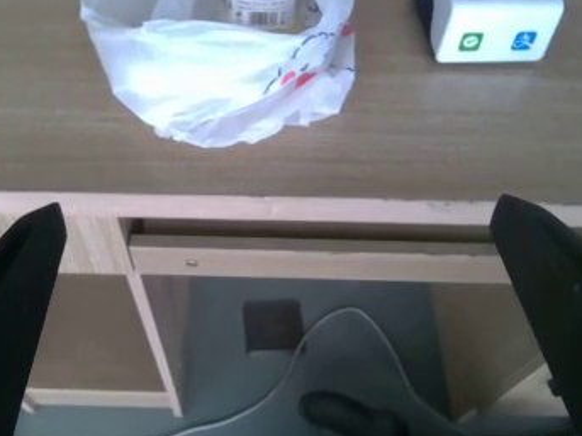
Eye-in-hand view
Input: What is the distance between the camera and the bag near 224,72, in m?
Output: Looks like 0.39 m.
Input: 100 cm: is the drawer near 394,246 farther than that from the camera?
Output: No.
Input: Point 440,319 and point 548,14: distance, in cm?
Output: Looks like 73 cm.
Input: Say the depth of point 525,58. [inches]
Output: It's roughly 20 in from the lens.
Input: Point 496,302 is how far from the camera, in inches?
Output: I'd estimate 36 in.
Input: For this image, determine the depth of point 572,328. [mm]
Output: The depth is 104 mm.
